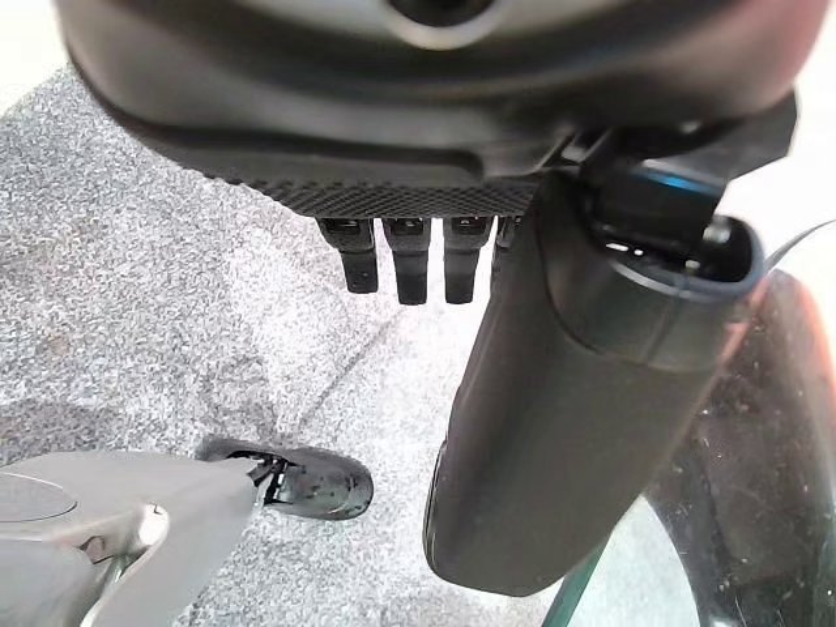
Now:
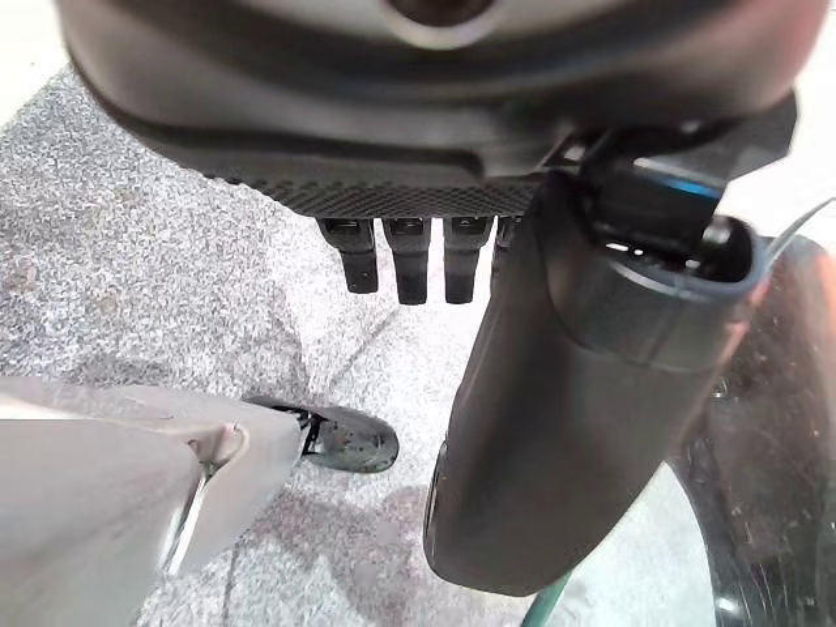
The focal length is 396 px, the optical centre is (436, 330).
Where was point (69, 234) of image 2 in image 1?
[21, 270]
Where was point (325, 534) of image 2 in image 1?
[293, 590]
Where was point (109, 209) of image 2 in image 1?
[65, 243]
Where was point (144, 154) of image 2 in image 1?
[104, 186]
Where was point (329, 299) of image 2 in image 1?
[300, 332]
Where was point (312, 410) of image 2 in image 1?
[279, 454]
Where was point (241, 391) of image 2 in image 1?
[202, 433]
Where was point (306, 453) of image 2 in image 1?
[270, 503]
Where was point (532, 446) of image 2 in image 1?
on the gripper
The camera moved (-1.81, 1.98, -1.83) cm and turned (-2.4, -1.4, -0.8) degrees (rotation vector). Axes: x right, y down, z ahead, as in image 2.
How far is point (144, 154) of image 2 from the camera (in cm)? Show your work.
Match in image 1: (104, 186)
Lens distortion: small
Corrected for the turn = (104, 186) rotated by (2.4, 1.4, 0.8) degrees = (117, 165)
Parallax in x = 117 − 144 = -27 px
Pixels from centre = 117 − 436 = -319 px
Depth = (focal length × move right − pixels from centre × move ahead) / parallax = (396 × (-1.81) − (-319) × (-1.83)) / (-27) = (-716.76 − 583.77) / (-27) = -1300.53 / (-27) = 48.2 cm
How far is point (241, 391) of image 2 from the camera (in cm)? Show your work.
Match in image 1: (202, 433)
Lens distortion: small
Corrected for the turn = (202, 433) rotated by (2.4, 1.4, 0.8) degrees = (216, 411)
Parallax in x = 216 − 241 = -25 px
Pixels from centre = 216 − 436 = -220 px
Depth = (focal length × move right − pixels from centre × move ahead) / parallax = (396 × (-1.81) − (-220) × (-1.83)) / (-25) = (-716.76 − 402.6) / (-25) = -1119.36 / (-25) = 44.8 cm
